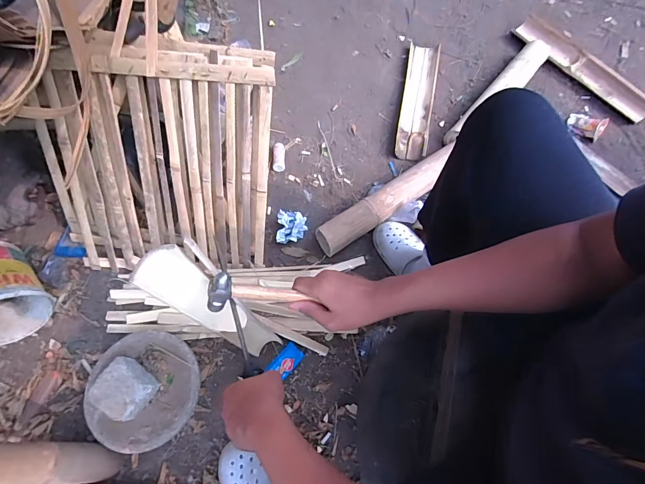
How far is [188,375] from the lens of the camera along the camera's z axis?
793 millimetres

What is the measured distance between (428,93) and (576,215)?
2.521 ft

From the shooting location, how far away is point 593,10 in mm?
1354

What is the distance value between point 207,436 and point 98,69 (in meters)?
0.81

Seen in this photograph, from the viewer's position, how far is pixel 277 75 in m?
1.26

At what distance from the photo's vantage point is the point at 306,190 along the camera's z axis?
1064 mm

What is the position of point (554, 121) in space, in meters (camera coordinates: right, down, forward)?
(0.356, -0.184, 0.555)

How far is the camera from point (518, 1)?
1.39 metres

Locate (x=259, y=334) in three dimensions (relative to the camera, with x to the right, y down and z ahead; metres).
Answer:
(-0.155, 0.229, 0.865)

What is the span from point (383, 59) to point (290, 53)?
0.33 meters

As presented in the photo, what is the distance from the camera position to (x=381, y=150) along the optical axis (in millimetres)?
1126

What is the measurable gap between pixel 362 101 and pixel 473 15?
589mm

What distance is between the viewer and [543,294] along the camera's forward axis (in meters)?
0.40

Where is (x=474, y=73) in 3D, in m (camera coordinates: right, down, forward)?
(0.524, -0.579, 1.245)

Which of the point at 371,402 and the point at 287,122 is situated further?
the point at 287,122

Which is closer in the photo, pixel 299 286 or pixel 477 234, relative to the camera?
pixel 299 286

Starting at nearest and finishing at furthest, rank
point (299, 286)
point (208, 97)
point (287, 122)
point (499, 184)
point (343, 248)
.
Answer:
1. point (299, 286)
2. point (499, 184)
3. point (208, 97)
4. point (343, 248)
5. point (287, 122)

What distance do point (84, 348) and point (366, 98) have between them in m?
1.10

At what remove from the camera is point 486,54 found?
1.27 m

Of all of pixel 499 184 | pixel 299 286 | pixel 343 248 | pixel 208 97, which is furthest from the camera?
pixel 343 248

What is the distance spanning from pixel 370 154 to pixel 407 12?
65.3cm

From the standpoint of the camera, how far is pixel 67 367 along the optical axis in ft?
2.77

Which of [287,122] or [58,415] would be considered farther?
[287,122]
